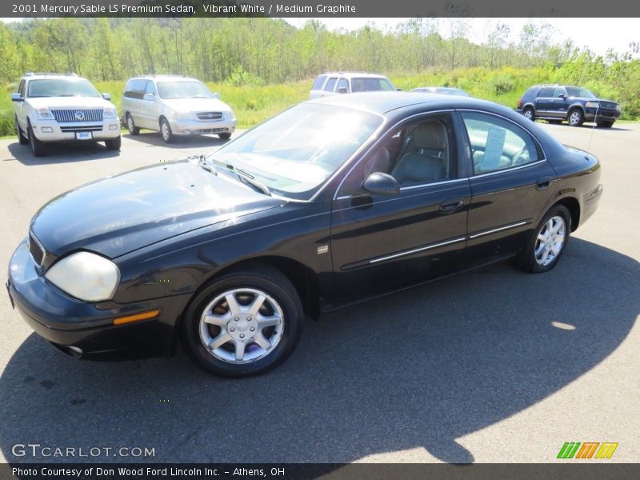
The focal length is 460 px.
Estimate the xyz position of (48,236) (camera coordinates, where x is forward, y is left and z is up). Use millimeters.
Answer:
(2740, 1607, 21)

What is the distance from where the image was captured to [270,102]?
2481 cm

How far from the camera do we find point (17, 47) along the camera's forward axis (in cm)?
3884

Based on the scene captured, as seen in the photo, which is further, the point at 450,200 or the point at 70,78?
the point at 70,78

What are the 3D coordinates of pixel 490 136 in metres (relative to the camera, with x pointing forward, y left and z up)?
(3.84, -1.41, 0.86)

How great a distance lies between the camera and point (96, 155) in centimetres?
1066

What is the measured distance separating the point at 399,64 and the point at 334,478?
181ft

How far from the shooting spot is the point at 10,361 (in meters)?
2.89

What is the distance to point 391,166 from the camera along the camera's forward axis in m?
3.40

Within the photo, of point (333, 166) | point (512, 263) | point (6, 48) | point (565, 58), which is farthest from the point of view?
point (565, 58)

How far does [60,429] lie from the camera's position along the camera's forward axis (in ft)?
7.75

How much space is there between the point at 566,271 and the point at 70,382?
14.1 ft

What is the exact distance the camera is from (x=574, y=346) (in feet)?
10.6

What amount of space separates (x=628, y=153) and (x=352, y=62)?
137 ft

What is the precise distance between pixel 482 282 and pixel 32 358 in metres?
3.59

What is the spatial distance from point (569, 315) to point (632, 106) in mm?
30351

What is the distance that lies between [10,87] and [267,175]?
21.9m

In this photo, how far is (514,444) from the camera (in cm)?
235

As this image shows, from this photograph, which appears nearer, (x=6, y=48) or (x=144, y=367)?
(x=144, y=367)

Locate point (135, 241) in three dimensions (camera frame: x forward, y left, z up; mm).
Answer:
(2508, 998, -6)

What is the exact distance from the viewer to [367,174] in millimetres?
3104

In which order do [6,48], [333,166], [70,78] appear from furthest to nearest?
[6,48] > [70,78] > [333,166]

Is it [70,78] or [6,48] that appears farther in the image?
[6,48]
